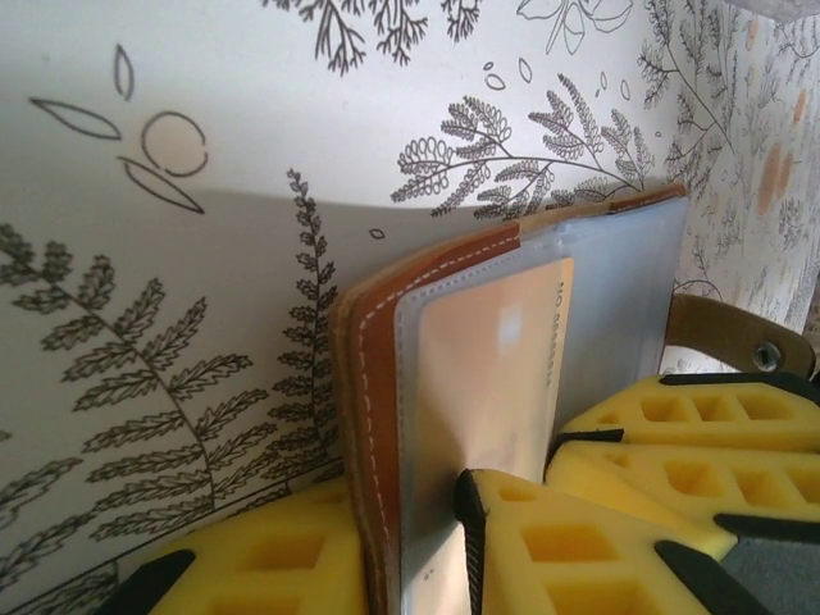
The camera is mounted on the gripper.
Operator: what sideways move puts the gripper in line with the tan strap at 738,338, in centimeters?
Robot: right: 10.9 centimeters
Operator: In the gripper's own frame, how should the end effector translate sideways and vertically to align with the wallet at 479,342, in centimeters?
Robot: right: 1.0 centimeters, then up: 2.7 centimeters
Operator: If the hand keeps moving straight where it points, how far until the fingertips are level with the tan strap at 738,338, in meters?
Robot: 0.079 meters
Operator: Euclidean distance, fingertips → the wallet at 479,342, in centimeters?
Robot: 3.0 centimeters
